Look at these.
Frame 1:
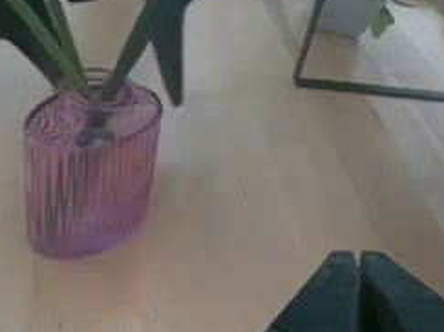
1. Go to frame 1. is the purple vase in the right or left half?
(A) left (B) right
A
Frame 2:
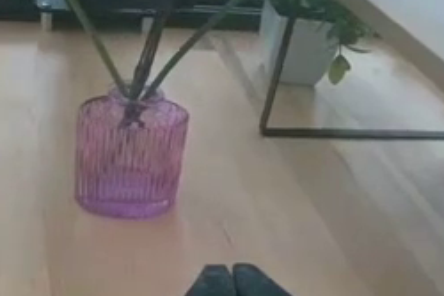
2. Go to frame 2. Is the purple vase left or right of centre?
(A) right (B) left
B
